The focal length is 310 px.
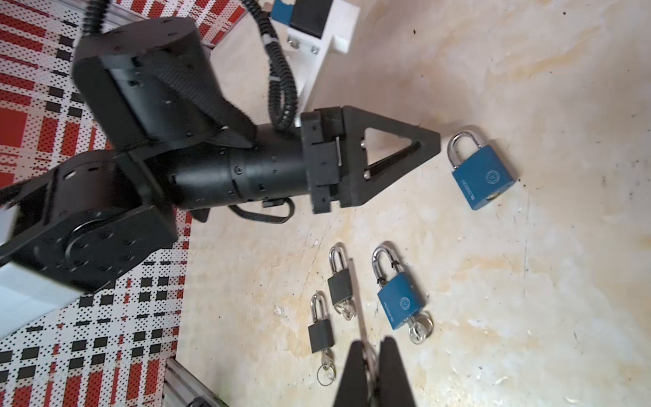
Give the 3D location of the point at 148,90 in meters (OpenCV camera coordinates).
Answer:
(-0.097, -0.059, 0.186)

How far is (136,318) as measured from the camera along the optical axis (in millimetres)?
786

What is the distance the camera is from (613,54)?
0.579ft

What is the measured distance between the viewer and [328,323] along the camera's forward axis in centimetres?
37.1

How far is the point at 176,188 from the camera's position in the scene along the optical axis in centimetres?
23.8

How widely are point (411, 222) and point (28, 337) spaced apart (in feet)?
2.516

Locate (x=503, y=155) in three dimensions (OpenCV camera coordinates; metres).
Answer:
(0.141, -0.036, 0.229)

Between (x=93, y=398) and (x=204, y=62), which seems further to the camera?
(x=93, y=398)

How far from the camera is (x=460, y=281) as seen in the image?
25.1cm

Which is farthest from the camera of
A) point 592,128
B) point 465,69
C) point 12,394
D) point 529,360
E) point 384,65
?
point 12,394

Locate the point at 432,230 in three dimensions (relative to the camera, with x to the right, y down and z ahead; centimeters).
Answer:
(9.9, 2.3, 27.5)

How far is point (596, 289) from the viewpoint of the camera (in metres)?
0.178

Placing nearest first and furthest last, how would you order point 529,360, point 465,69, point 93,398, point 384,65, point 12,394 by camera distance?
point 529,360 < point 465,69 < point 384,65 < point 12,394 < point 93,398

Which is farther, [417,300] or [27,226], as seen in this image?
[417,300]

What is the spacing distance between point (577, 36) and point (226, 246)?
0.592 meters

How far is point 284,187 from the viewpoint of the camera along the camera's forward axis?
0.236 m

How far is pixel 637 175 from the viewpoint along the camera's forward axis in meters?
0.165

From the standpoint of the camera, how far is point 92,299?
2.424ft

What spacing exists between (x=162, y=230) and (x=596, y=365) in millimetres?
289

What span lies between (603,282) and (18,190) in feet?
1.303

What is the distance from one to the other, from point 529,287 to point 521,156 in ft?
0.297

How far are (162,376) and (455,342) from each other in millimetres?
783

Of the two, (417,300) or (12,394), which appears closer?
(417,300)
